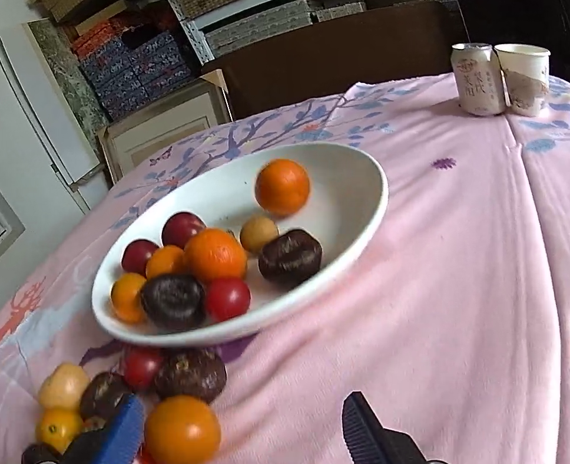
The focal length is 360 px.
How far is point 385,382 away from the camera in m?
0.16

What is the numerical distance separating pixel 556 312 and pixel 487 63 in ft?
1.12

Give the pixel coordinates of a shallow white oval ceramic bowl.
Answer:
(366, 223)

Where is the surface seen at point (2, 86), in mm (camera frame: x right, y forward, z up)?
(-1124, 1089, 689)

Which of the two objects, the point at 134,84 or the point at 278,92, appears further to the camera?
the point at 134,84

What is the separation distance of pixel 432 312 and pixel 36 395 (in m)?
0.32

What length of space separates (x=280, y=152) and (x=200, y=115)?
1.05 meters

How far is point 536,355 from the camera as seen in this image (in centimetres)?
14.0

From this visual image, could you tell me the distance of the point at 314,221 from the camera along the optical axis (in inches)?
11.66

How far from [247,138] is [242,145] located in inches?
0.88

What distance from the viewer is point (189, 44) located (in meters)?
1.31

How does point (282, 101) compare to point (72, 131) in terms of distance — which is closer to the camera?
point (282, 101)

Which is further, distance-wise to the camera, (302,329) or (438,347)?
(302,329)

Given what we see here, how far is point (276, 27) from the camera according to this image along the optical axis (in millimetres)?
1177

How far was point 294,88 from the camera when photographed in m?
1.23

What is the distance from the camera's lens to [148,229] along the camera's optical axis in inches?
14.27

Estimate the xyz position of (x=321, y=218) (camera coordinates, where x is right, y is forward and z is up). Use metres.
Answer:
(0.030, 0.298, 0.011)

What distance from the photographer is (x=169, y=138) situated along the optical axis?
4.558 feet
